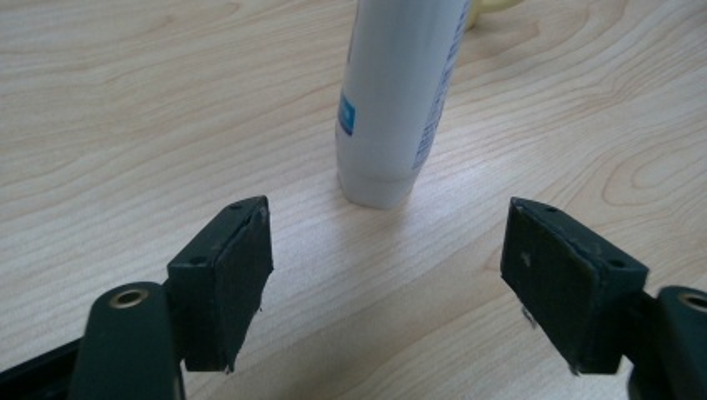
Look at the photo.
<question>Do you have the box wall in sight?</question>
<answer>no</answer>
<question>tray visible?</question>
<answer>no</answer>
<question>Find a white tube. Give the pixel, then the depth in millimetres.</question>
<answer>x=397, y=100, 110 millimeters</answer>
